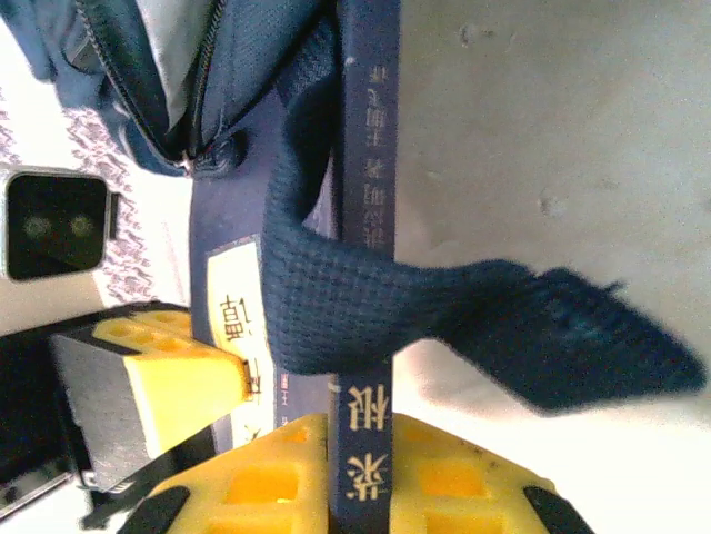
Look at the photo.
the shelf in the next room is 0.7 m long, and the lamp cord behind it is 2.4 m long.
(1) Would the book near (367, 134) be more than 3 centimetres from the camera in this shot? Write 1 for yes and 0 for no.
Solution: 1
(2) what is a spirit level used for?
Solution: it's used to check whether a surface is perfectly horizontal or vertical.
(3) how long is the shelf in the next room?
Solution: 0.7 m
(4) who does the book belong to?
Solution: can't tell from a photo
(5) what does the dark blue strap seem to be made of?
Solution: it looks like woven fabric.
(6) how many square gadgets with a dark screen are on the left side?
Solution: there's just one.
